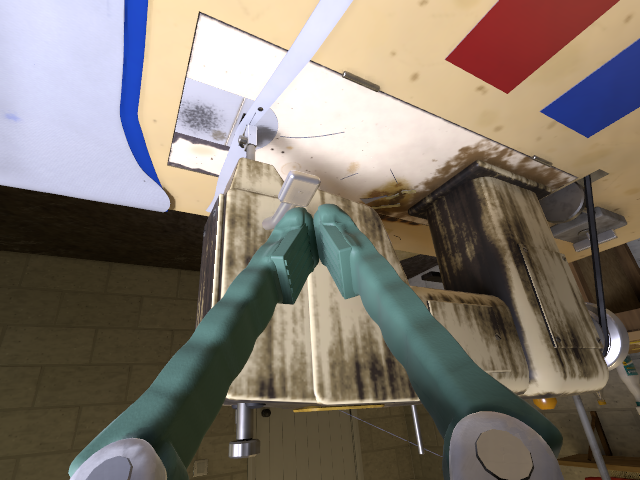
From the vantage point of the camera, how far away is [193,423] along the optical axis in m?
0.092

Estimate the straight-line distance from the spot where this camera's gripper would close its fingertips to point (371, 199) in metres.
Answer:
0.290

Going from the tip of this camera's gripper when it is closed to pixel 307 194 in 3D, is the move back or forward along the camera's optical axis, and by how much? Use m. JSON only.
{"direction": "forward", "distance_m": 0.022}

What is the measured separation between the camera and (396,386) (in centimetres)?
23.9

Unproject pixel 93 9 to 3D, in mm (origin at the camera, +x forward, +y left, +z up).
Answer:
(221, 147, 150)

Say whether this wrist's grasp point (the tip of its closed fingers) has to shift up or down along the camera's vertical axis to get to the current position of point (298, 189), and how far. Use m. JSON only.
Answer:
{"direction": "up", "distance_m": 0.025}

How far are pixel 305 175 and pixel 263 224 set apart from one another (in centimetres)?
6.0

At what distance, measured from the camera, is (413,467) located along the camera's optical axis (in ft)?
9.167

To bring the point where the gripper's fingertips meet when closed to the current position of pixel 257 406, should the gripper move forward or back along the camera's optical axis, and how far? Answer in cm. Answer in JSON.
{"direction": "forward", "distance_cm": 2.8}

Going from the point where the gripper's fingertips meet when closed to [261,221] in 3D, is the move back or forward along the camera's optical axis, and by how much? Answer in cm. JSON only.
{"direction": "forward", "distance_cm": 7.0}

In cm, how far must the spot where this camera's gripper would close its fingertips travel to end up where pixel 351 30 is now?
16.6

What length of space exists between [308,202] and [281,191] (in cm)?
1.8

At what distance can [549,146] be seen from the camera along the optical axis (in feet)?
1.254

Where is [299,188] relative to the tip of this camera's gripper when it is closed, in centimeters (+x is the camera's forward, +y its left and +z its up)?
(1.7, 1.0, 2.6)

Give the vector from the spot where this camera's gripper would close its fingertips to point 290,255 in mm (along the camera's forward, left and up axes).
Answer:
(-36, 11, -10)

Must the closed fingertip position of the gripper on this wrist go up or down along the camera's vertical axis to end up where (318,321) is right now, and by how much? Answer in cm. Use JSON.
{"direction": "down", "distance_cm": 5.9}

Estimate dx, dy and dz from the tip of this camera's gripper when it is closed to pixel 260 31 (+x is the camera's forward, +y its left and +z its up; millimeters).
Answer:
(66, 41, 145)

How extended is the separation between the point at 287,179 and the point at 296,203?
0.017 m

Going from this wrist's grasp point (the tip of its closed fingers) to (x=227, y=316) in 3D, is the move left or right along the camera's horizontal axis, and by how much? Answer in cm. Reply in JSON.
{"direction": "left", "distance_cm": 2.8}

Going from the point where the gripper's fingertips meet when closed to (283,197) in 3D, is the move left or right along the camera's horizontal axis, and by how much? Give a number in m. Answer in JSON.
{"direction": "left", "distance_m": 0.019}
